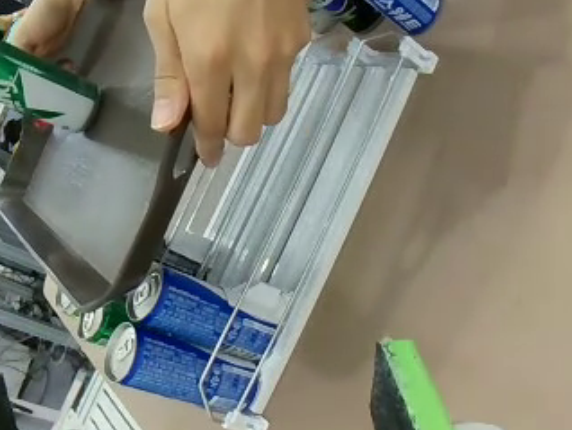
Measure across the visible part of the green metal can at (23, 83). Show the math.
Real size ≈ 4.9 cm
Endpoints: (12, 107), (37, 57)
Size in the image = √((37 − 12)² + (107 − 57)²) = 56 px
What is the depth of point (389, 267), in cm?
51.6
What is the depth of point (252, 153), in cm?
74.1
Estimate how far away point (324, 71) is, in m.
0.693
